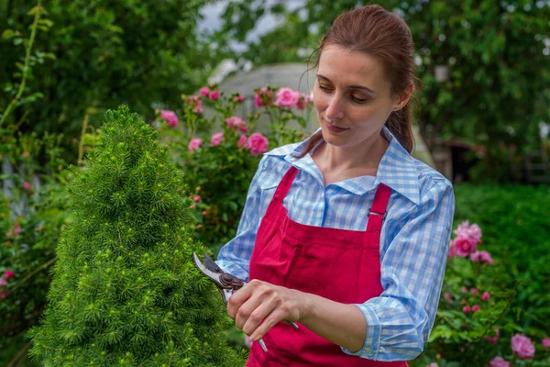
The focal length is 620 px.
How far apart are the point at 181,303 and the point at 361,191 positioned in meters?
0.58

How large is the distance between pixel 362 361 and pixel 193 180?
60.8 inches

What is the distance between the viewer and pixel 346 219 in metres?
1.68

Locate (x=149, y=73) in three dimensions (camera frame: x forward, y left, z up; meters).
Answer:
(5.51, 1.11, 0.97)

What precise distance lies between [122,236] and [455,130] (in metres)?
14.6

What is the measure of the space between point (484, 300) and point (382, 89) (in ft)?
5.91

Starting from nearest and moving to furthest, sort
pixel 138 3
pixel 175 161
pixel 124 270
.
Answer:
pixel 124 270 → pixel 175 161 → pixel 138 3

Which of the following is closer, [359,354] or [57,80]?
[359,354]

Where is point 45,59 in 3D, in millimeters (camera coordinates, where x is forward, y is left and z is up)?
(4852, 1788, 967)

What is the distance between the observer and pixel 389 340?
4.81ft

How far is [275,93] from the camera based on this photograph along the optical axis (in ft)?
12.4

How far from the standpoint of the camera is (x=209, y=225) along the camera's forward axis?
118 inches

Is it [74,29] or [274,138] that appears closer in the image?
[274,138]

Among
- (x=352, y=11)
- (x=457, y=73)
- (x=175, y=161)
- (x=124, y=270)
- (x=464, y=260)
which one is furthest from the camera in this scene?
(x=457, y=73)

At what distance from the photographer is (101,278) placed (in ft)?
4.42

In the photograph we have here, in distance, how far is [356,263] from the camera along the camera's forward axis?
164cm

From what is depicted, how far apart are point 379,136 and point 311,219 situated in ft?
1.16

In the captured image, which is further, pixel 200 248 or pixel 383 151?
pixel 383 151

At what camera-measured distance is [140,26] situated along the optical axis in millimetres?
5379

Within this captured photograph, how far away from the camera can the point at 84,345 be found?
4.47ft

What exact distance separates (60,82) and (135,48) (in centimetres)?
80

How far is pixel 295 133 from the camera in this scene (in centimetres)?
318

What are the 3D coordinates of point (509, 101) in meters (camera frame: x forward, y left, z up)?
(13.64, -5.13, 1.80)
